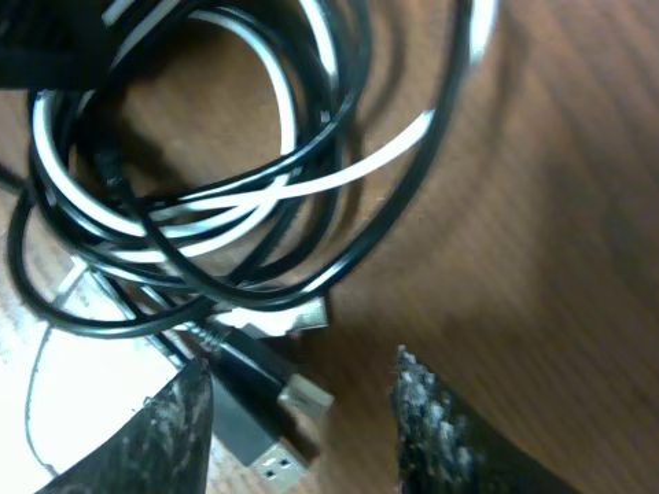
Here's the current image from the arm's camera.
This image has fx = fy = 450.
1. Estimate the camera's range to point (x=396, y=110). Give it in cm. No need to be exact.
Around 14 centimeters.
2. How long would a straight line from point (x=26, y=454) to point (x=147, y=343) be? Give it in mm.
Around 51 millimeters.
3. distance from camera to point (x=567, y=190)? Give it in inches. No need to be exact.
Around 5 inches.
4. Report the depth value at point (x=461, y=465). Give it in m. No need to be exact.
Around 0.06 meters.
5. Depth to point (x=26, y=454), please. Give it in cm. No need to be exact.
Around 13 centimeters.
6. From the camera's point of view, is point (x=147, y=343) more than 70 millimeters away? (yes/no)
Yes.
